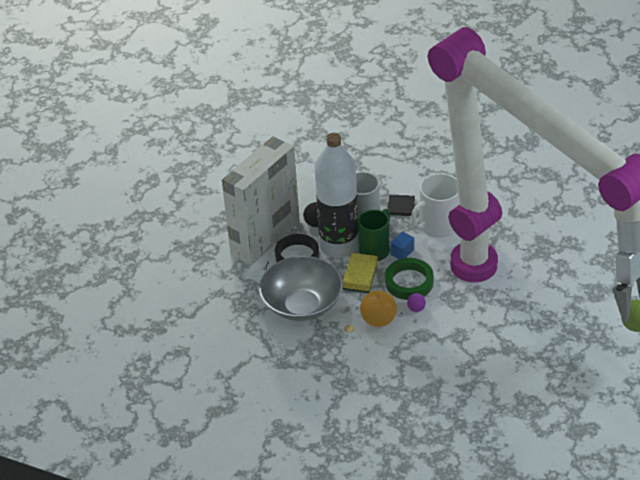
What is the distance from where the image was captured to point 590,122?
377.7cm

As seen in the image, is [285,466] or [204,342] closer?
[285,466]

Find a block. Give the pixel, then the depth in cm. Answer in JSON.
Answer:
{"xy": [402, 245], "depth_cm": 345.3}

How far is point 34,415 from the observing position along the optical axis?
320.6 centimetres

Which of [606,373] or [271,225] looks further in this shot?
[271,225]

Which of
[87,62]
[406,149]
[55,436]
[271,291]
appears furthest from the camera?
[87,62]

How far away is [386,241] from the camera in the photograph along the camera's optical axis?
11.321 feet

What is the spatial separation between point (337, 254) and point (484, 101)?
63.4cm

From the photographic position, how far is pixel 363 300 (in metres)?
3.312

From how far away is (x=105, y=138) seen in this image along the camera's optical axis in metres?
3.816

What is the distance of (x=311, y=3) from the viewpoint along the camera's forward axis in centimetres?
417.2

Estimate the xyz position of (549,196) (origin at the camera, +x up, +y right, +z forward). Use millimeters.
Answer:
(99, 521, 3599)

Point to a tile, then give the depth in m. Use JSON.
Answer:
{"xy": [401, 204], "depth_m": 3.588}

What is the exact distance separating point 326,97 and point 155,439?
1107 mm

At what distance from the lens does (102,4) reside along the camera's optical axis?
4.212 m

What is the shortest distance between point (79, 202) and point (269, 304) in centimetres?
58.3

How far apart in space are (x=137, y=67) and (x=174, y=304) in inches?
33.24

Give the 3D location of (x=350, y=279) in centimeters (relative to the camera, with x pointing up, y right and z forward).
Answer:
(-8.5, 6.5, 340.2)

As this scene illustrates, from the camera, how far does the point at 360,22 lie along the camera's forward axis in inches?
161.52
